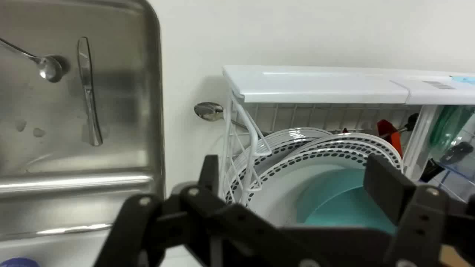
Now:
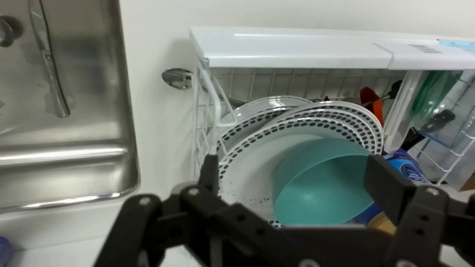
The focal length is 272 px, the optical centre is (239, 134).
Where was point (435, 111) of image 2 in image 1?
[452, 143]
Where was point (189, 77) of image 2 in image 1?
[218, 110]
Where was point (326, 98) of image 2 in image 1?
[345, 129]
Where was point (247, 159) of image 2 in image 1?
[271, 188]
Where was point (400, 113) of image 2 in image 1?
[418, 145]
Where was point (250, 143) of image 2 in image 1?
[275, 172]
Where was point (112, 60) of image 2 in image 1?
[145, 93]
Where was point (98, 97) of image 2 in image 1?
[129, 127]
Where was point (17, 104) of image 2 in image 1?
[55, 133]
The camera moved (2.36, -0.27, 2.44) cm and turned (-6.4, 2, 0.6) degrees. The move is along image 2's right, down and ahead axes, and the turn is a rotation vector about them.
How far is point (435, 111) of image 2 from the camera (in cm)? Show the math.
Same point in image 1: (452, 143)
Lens distortion: small
With the camera's turn undone = (452, 143) rotated by (6.4, -2, -0.6) degrees = (438, 111)
Shift in x = 438 - 435 = 3 px, too small to triangulate
Depth ≈ 47.4 cm
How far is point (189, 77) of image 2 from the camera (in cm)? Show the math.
Same point in image 1: (218, 110)
Lens distortion: small
With the camera's turn undone = (218, 110) rotated by (6.4, -2, -0.6) degrees = (208, 79)
Shift in x = 208 - 189 = 19 px
Pixels from centre = 208 - 239 = -31 px
Depth = (focal length · move right - pixels from centre · move ahead) / shift = (272 · 2.36 - (-31) · 2.44) / 19 = (641.92 - (-75.64)) / 19 = 717.56 / 19 = 37.8 cm
